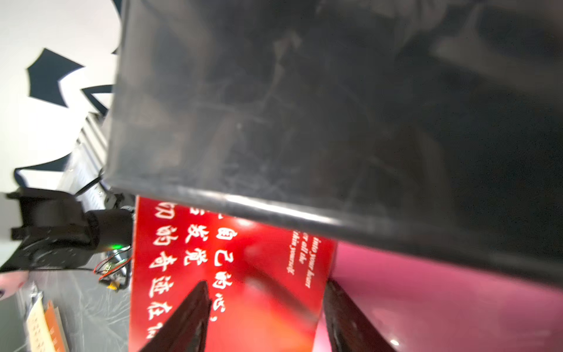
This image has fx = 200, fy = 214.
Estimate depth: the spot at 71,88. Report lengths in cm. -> 41.0 cm.
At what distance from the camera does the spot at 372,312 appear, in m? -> 0.087 m.
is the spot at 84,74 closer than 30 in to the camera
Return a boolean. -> True
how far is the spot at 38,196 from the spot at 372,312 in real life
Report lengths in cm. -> 35.6 cm.
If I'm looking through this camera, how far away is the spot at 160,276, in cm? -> 9.4 cm.
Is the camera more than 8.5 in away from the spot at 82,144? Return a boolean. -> True
